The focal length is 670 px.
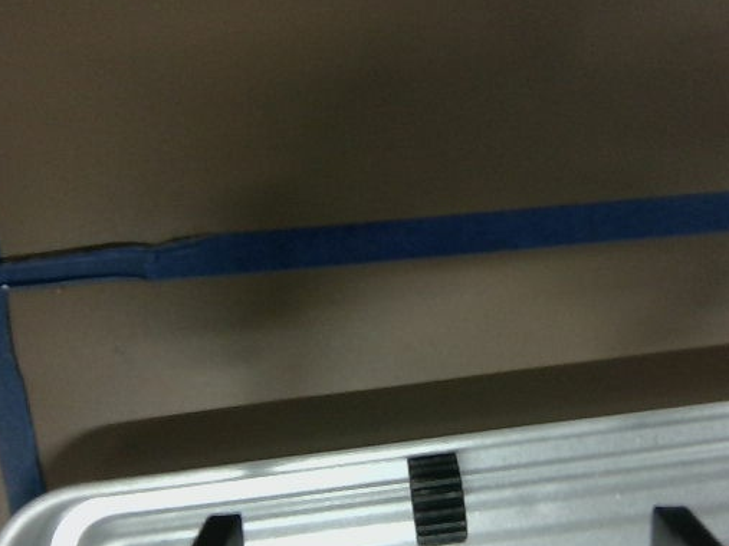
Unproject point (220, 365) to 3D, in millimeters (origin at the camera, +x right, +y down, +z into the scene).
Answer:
(-36, 23, 169)

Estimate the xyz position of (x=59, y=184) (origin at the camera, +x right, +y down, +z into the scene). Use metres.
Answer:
(-0.072, -0.021, 0.163)

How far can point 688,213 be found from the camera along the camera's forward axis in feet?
0.534

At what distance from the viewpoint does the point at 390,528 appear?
0.173 m

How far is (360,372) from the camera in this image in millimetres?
169

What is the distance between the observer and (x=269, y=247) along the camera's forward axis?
0.540 ft

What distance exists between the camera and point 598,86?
0.159 metres

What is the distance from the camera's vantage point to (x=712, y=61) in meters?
0.158

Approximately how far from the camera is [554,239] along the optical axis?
164 millimetres

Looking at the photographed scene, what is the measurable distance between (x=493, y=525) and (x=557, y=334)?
0.053m

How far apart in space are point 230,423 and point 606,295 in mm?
100

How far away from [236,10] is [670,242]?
0.388 ft

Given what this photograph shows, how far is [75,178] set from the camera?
16.2cm

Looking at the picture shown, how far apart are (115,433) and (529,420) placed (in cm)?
10.6

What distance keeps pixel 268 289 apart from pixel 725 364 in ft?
0.389

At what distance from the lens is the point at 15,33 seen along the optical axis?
158 mm

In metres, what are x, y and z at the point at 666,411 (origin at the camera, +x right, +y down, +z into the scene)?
(0.075, 0.034, 0.162)

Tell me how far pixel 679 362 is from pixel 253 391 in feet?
0.358
